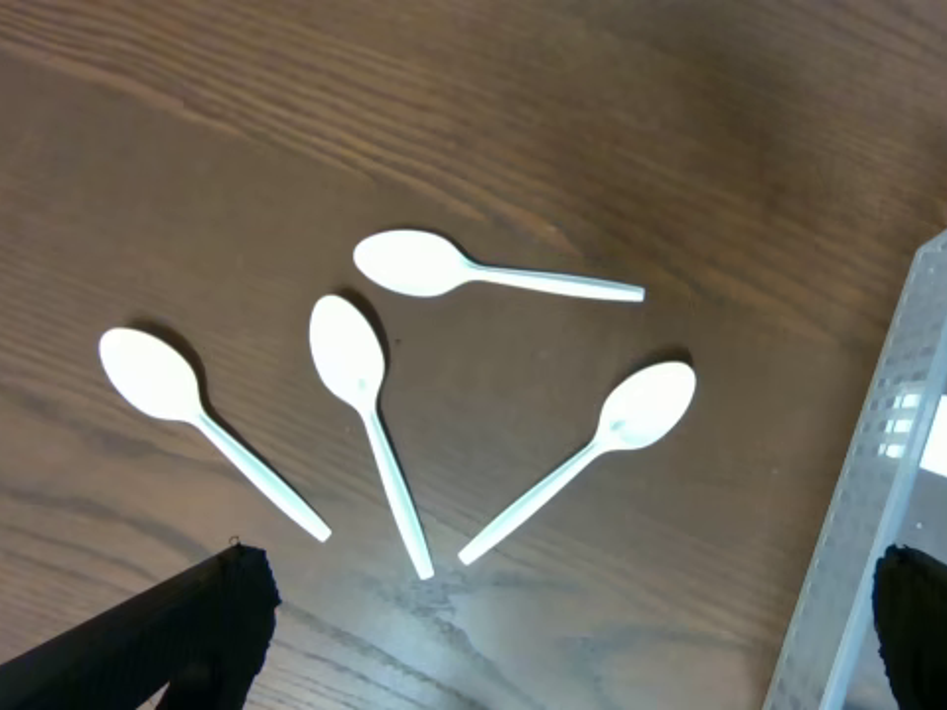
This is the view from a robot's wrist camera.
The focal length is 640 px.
Query: Work out how far left or right the white plastic spoon @ column 411, row 259 is from the claw. [m] Roughly is fine.
Result: left 0.09
Query: Still short of the white plastic spoon @ column 411, row 259 after the jaws advance 0.7 m straight ahead?
Result: No.
